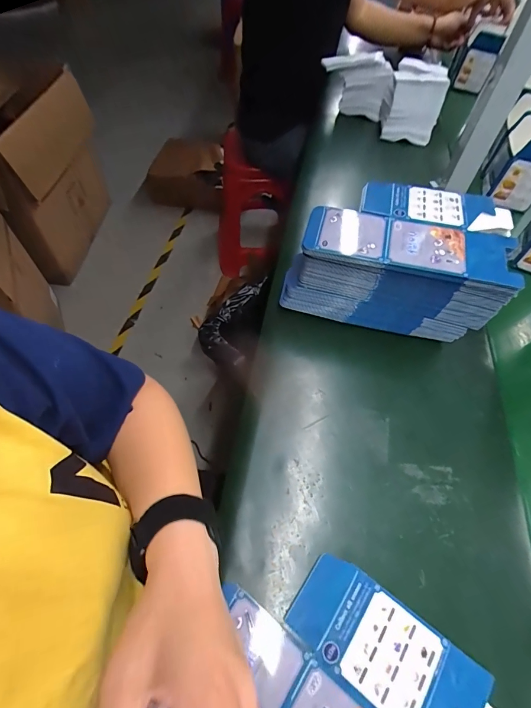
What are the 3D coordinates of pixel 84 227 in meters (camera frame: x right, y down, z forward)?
(-0.746, -0.521, 1.427)

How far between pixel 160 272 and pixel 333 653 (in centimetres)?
140.0

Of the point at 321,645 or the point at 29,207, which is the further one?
the point at 29,207

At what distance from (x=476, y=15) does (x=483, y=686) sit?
48.83 inches

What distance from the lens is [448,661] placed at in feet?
0.97

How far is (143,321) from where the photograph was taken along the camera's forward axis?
1344 millimetres

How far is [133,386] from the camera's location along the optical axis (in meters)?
0.32

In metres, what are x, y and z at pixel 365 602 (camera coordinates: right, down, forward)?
(0.092, 0.228, 0.317)

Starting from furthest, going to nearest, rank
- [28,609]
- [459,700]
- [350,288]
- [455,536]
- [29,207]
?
[29,207] > [350,288] > [455,536] > [459,700] > [28,609]

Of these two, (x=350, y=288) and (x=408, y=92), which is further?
(x=408, y=92)

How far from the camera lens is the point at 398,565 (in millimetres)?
337

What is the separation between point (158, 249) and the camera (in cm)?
159.7

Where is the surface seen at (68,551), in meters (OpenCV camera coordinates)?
(-0.113, 0.113, 0.197)

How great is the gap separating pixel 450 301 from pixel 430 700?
0.38 metres

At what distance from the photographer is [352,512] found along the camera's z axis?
0.36 metres

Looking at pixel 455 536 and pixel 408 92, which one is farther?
pixel 408 92

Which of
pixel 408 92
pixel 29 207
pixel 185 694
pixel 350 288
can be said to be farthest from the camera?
pixel 29 207

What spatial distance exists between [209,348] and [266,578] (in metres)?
0.47

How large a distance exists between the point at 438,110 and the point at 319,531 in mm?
783

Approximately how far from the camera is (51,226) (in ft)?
4.47

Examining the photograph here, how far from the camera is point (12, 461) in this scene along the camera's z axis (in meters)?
0.19

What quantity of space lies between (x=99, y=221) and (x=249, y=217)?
0.63 metres

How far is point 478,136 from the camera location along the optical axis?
54.7 centimetres
